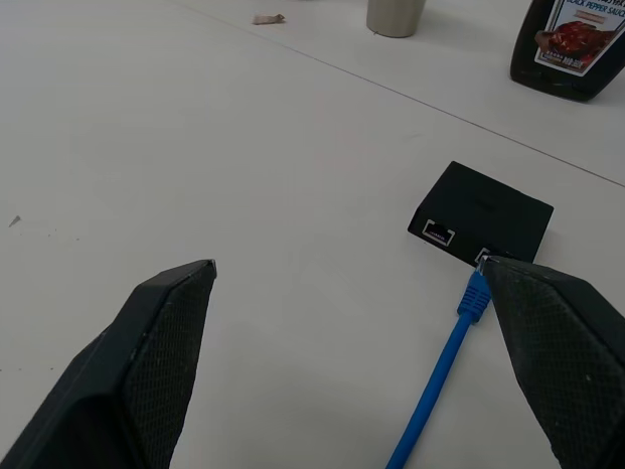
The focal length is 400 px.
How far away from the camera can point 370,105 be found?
27.1cm

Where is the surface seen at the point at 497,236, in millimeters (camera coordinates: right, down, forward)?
(81, 1, 174)

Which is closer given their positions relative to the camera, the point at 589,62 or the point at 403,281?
the point at 403,281

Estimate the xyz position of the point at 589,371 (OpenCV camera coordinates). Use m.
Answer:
(0.045, 0.022, 0.064)

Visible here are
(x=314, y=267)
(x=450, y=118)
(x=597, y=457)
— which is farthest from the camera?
(x=450, y=118)

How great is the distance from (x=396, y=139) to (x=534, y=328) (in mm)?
185

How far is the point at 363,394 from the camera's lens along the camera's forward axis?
0.14 m

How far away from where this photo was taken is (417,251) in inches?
7.47

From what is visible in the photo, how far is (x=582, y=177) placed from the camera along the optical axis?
9.30 inches

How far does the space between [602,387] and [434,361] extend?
0.10m

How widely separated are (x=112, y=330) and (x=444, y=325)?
0.434 feet

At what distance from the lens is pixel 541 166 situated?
240 mm

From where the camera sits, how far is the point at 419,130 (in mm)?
257

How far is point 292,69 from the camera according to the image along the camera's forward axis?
0.29 metres

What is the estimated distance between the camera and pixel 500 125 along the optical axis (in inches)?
10.46

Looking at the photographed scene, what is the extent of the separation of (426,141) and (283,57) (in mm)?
135

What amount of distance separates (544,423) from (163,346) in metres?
0.07

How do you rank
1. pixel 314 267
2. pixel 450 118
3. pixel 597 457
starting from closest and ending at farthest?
1. pixel 597 457
2. pixel 314 267
3. pixel 450 118

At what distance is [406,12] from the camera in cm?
33.0

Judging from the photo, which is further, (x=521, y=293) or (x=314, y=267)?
(x=314, y=267)

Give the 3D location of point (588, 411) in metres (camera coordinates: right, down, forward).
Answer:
(0.044, 0.028, 0.062)

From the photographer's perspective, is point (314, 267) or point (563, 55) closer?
point (314, 267)
